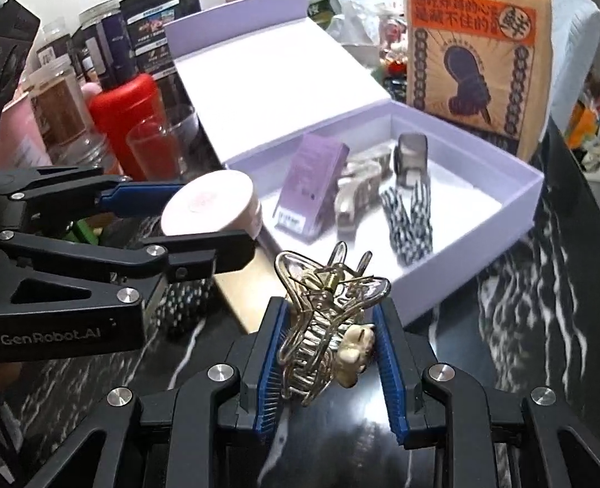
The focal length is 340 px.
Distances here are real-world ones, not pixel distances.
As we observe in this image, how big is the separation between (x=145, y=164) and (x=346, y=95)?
248 millimetres

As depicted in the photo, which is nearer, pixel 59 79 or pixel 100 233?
pixel 59 79

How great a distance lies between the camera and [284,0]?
42.0 cm

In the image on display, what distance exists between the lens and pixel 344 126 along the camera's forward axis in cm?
37.9

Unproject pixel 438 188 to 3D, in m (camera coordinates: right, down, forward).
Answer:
(0.144, -0.056, 0.334)

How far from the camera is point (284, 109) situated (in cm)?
37.1

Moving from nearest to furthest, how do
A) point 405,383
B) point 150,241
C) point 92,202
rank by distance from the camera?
point 405,383 < point 150,241 < point 92,202

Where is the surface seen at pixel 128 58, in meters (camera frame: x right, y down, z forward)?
(-0.227, -0.230, 0.356)

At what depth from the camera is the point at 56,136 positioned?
13.07 inches

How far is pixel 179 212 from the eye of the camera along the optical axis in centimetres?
15.7

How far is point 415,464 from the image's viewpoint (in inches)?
6.60

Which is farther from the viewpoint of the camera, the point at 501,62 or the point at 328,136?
the point at 328,136

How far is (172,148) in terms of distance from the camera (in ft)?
1.087

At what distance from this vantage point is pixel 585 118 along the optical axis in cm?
128.2

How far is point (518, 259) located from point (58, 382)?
1.438 feet

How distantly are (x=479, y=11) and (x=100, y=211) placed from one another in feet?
1.149

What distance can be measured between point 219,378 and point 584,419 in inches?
9.08

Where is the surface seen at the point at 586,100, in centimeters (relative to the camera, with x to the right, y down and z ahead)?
(156.9, -76.7, 127.3)

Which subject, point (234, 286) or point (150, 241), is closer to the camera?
point (150, 241)

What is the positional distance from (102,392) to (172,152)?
0.244 m

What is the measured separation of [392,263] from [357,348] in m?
0.189

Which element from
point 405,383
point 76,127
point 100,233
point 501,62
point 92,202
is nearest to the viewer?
point 405,383

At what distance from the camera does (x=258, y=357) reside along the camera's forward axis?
89 millimetres
